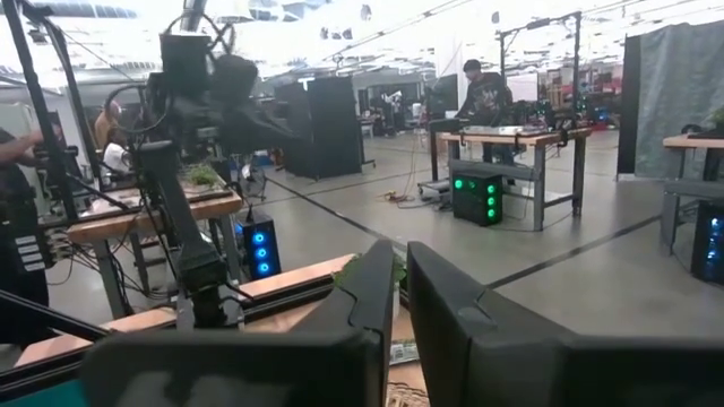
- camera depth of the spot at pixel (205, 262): 0.69 m
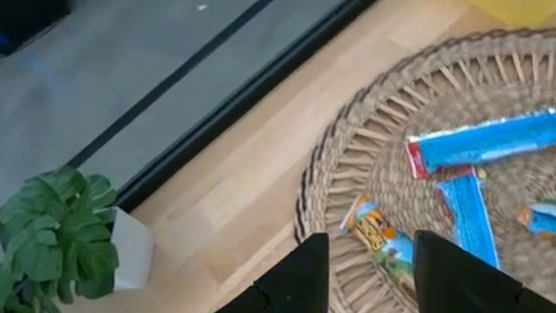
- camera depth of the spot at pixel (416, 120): 0.41 m
